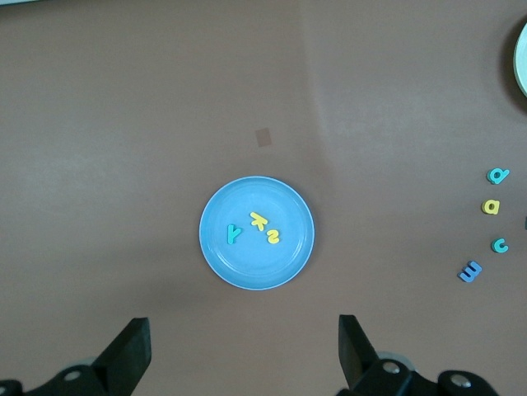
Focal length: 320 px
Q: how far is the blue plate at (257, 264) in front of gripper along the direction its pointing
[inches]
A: approx. 15.7 in
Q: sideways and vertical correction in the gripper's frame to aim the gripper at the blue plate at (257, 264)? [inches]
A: left by 0.2 in, then down by 3.3 in
